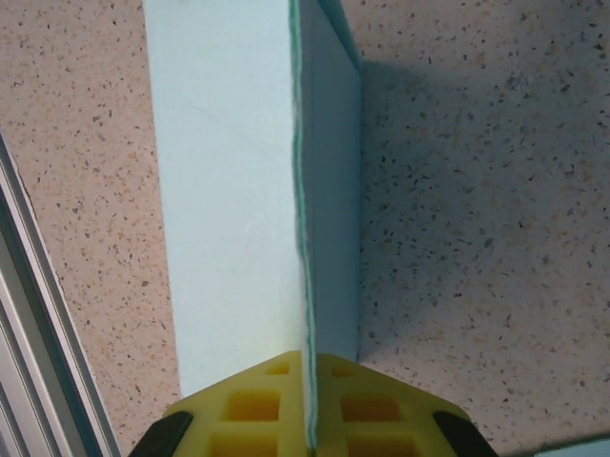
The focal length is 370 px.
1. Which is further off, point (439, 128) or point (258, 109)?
Point (439, 128)
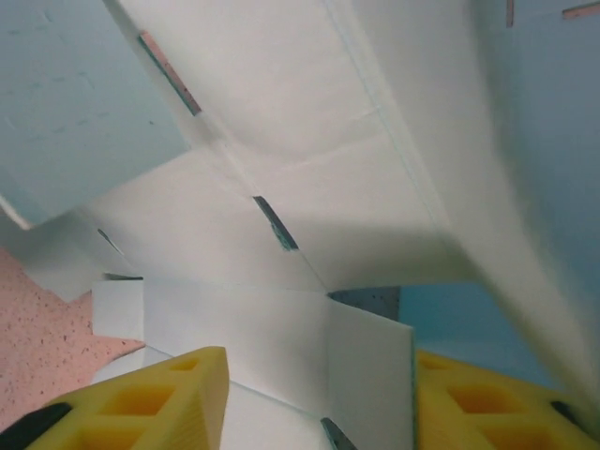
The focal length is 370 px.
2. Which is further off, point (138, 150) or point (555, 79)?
Point (555, 79)
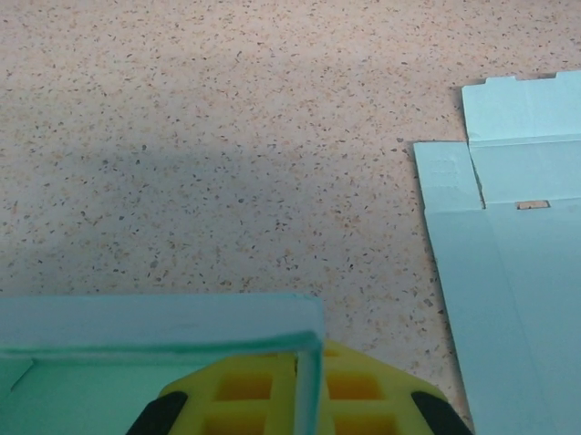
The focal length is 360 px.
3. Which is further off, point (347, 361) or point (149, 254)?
Point (149, 254)
